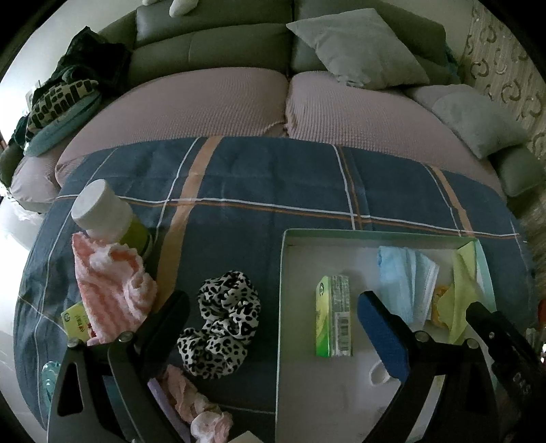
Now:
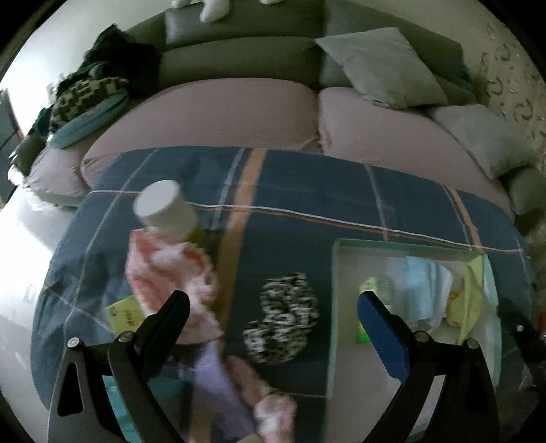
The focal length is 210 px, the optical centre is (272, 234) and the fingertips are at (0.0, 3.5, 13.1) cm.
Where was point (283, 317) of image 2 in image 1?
[219, 324]
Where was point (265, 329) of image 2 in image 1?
[197, 338]
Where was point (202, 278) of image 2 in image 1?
[132, 281]
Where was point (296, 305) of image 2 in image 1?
[234, 310]
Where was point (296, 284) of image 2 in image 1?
[234, 286]
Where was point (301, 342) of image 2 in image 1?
[237, 355]
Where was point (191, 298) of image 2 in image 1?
[129, 302]
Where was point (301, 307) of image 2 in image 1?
[240, 313]
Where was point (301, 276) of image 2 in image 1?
[241, 276]
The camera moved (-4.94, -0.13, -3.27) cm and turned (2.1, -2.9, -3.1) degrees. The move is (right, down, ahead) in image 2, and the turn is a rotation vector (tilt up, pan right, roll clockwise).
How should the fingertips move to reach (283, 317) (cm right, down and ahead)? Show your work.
Same point in image 1: (219, 324)
Lens distortion: too large to triangulate
Depth ≈ 18.8 cm
Right of the camera ≈ 1.1 cm
Down from the camera ≈ 7.8 cm
From the fingertips = (right, down, depth) - fingertips = (1.1, 7.8, 18.8) - (0.0, 3.5, 13.1) = (1.1, 4.3, 5.7) cm
Is that point where the fingertips would close? no
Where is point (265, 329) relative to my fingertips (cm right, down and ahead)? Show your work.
Same point in image 1: (197, 338)
Lens distortion: too large to triangulate
Depth ≈ 17.5 cm
Right of the camera ≈ -0.6 cm
Down from the camera ≈ 8.6 cm
From the fingertips = (right, down, depth) - fingertips = (-0.6, 8.6, 17.5) - (0.0, 3.5, 13.1) = (-0.6, 5.1, 4.4) cm
Is that point where the fingertips would close? no
